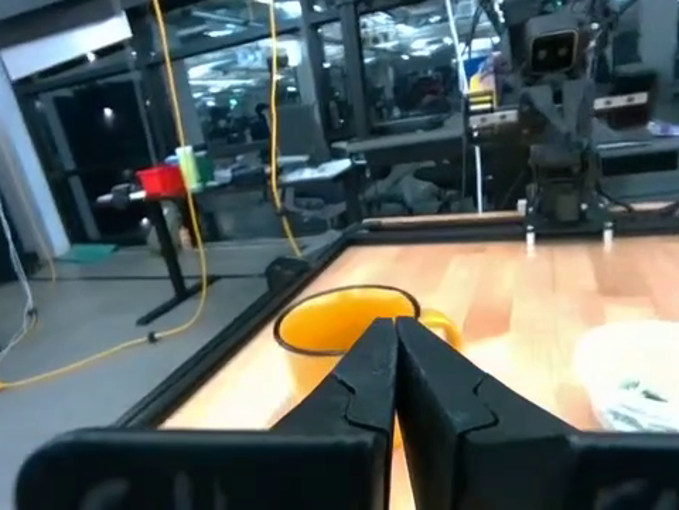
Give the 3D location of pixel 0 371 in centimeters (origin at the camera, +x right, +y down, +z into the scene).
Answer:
(-193.7, 66.8, 263.1)

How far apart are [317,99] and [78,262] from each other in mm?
3090

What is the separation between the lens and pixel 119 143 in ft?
14.588

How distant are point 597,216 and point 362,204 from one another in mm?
1844

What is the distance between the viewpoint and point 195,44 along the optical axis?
12.579 feet

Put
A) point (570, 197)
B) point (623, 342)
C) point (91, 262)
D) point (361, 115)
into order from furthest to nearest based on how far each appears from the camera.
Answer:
point (91, 262) → point (361, 115) → point (570, 197) → point (623, 342)

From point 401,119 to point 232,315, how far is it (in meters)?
2.003

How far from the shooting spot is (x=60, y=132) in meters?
4.545

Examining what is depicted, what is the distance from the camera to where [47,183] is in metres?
4.720

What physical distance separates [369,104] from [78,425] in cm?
185.8

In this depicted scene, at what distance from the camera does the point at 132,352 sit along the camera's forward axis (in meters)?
2.608

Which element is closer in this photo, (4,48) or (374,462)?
(374,462)

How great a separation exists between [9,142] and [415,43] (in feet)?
12.696

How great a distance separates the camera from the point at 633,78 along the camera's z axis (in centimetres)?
43.6

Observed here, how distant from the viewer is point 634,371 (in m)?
0.346

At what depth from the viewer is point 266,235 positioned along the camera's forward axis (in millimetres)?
3881

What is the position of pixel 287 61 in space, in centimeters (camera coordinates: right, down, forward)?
(-40.4, -152.1, 361.8)

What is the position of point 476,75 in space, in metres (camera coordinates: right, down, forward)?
(0.433, -0.567, 1.439)

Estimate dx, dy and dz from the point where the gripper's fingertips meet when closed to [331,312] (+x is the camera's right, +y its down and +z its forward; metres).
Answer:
(-0.019, 0.029, 0.287)

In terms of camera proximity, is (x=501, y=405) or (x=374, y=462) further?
(x=501, y=405)

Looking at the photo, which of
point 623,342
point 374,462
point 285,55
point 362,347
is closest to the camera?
point 374,462

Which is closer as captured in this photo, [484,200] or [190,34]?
[484,200]

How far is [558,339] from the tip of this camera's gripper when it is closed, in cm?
39.9

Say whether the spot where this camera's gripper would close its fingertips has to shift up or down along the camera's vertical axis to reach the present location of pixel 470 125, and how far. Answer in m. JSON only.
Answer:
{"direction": "up", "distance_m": 0.162}

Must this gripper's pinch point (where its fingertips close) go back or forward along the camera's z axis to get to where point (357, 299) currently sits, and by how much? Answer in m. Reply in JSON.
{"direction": "forward", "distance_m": 0.289}

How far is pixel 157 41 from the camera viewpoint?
3.948 metres

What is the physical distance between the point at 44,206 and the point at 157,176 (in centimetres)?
292.6
